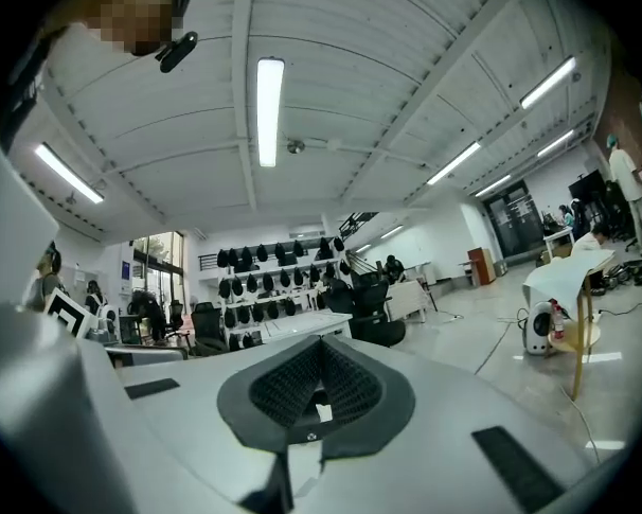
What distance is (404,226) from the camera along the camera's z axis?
5.175 m

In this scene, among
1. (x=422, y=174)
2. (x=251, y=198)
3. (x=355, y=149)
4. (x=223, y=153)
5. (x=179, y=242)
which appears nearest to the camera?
(x=223, y=153)

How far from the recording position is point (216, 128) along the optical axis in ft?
4.490

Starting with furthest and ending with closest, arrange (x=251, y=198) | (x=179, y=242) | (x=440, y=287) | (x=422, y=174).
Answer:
1. (x=179, y=242)
2. (x=440, y=287)
3. (x=422, y=174)
4. (x=251, y=198)

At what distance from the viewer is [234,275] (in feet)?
7.107

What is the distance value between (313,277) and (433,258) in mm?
4049

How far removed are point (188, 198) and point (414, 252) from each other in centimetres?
615.4

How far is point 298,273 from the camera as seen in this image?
7.694 feet

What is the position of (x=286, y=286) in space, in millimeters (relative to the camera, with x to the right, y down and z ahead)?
(-502, 432, 2287)

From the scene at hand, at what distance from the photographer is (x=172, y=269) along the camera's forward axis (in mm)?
5482

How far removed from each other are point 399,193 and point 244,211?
3.760m

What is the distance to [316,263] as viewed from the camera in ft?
8.207

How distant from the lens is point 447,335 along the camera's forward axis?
168.9 centimetres

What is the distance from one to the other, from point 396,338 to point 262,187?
298.2 centimetres

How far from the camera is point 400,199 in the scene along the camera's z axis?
4.151m

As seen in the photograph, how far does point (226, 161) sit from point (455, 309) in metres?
4.544

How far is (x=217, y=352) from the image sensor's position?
156.8 centimetres

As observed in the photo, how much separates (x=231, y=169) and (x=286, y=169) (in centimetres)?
85.9

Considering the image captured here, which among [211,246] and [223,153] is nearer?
[223,153]

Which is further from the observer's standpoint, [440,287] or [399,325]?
[440,287]

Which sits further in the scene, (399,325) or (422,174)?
(422,174)

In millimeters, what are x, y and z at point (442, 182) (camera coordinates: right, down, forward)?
(3044, -1865, 3266)

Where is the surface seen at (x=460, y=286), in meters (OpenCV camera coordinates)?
(3.893, 0.826, 3.631)
